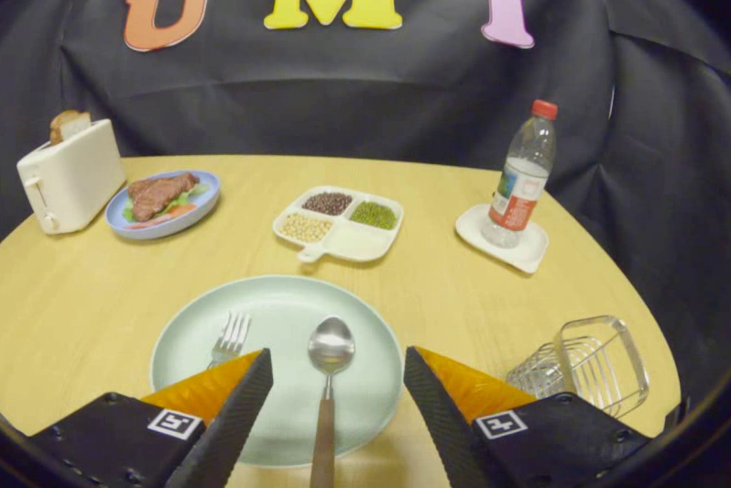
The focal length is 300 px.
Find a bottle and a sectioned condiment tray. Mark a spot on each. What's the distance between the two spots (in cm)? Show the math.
Bottle: at (535, 139), depth ≈ 29.6 cm
Sectioned condiment tray: at (356, 242), depth ≈ 36.9 cm
Difference across the image ≈ 26.4 cm
Depth difference = 36.9 − 29.6 = 7.3 cm
Straight-line distance = √(difference across the image² + depth difference²) = √(26.4² + 7.3²) = 27.4 cm
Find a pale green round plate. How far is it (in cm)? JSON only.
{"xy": [287, 302], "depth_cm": 27.5}
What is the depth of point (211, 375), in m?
0.10
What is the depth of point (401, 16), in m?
0.56
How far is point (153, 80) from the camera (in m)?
0.60
